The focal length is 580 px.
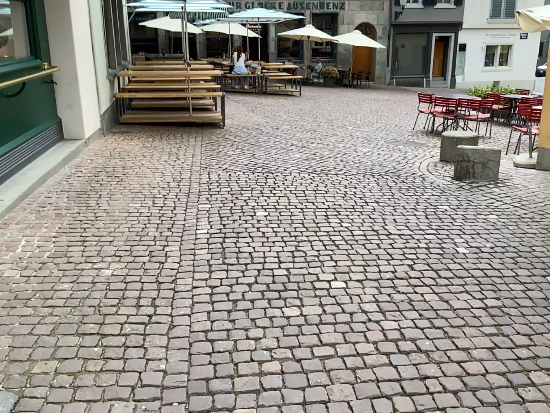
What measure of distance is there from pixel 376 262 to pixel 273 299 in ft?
3.16

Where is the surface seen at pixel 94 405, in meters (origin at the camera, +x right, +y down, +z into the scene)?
(-0.75, 0.83, 2.43)

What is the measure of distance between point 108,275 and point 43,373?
1.15m

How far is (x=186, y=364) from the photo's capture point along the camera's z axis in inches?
108

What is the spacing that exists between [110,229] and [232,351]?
2.15 metres

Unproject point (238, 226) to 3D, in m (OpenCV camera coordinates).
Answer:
(-0.30, 0.16, 4.74)

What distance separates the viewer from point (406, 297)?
346cm

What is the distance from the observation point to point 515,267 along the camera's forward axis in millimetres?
3957

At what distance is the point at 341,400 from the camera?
8.07 feet

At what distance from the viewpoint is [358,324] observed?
10.2 feet

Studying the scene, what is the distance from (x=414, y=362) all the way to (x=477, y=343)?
401 millimetres

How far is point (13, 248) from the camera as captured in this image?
4133 millimetres

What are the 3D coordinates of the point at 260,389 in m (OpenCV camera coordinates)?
(-0.06, 0.80, 2.54)

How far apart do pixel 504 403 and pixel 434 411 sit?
0.31 metres

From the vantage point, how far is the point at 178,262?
401 cm

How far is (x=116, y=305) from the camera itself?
3.36 metres

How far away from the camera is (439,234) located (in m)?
4.64
